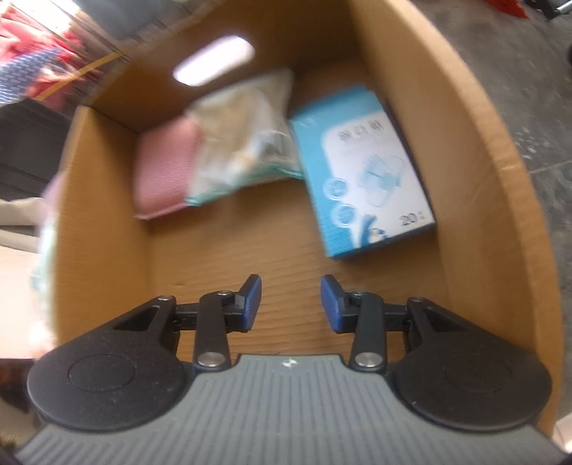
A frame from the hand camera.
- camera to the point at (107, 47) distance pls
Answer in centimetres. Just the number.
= 94.3
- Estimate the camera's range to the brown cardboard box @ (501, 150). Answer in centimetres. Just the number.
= 6.8
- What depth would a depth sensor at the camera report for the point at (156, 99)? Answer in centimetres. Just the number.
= 23.5
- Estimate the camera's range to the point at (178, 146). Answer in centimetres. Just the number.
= 24.4
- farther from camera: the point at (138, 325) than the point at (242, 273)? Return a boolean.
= False
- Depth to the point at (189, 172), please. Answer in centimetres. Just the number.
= 23.3
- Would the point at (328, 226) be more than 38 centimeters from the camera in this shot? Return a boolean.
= False
